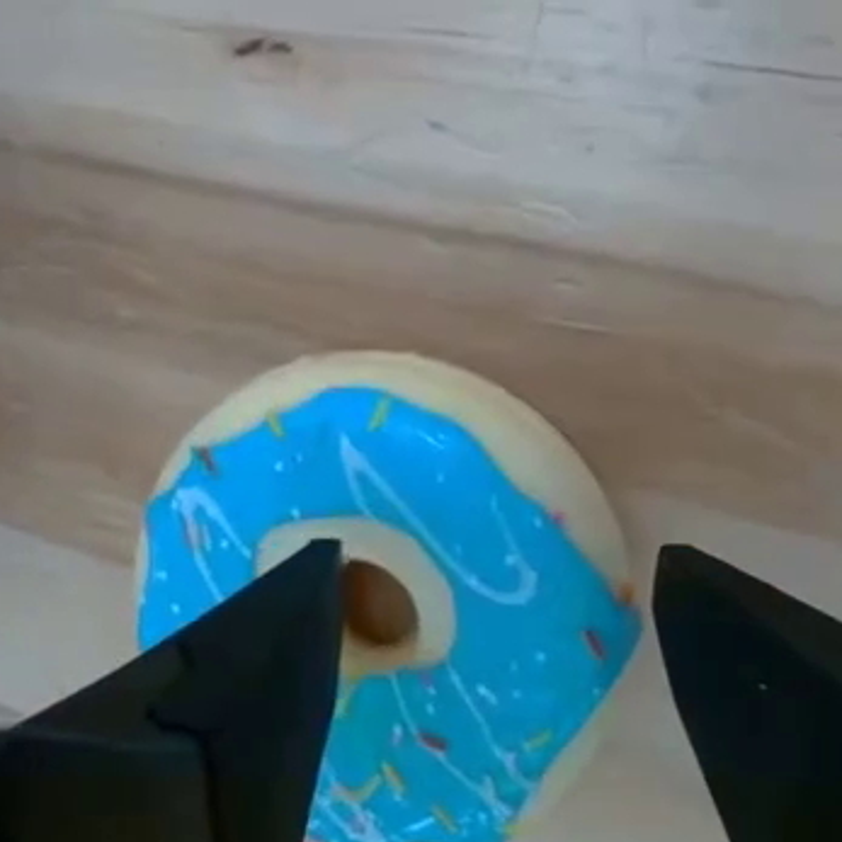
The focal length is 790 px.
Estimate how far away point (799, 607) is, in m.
0.084
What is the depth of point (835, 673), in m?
0.068
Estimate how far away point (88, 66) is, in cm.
14.8
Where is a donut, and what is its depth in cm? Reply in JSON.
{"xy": [377, 605], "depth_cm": 12.2}
